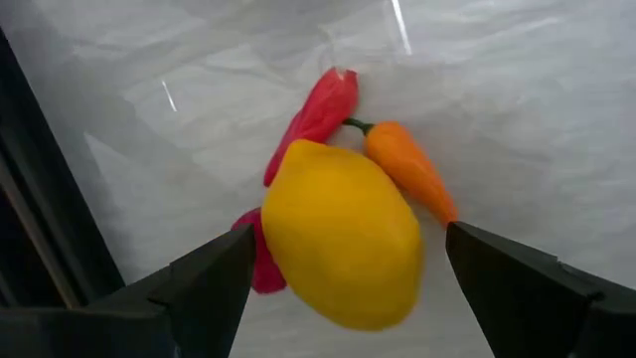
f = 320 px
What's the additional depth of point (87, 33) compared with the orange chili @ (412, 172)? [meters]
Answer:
0.026 m.
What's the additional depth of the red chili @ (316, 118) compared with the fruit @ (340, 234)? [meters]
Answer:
0.028 m.
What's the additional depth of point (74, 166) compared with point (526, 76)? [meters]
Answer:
0.050 m.
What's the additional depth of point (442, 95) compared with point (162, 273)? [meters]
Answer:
0.048 m.
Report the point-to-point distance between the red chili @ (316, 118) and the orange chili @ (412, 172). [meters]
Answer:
0.039 m.
